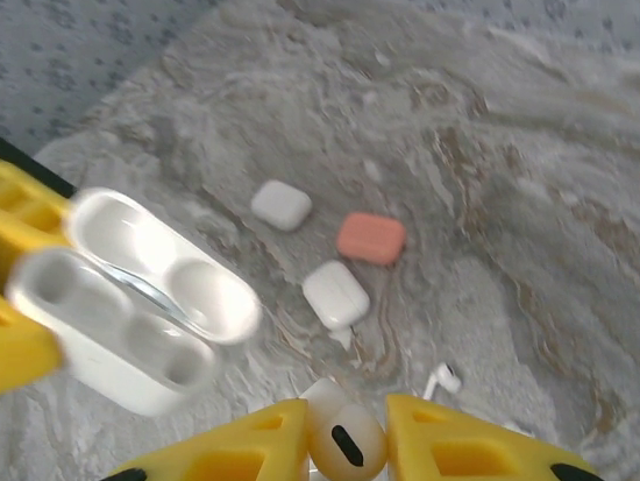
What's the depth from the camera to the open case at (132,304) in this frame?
Approximately 0.130 metres.
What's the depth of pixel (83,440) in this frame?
Approximately 0.393 metres.
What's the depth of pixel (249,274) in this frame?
Approximately 0.440 metres.
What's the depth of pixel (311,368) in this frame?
Approximately 0.373 metres.
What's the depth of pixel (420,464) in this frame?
Approximately 0.063 metres.
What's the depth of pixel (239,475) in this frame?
Approximately 0.073 metres.
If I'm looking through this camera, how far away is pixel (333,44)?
Approximately 0.603 metres.
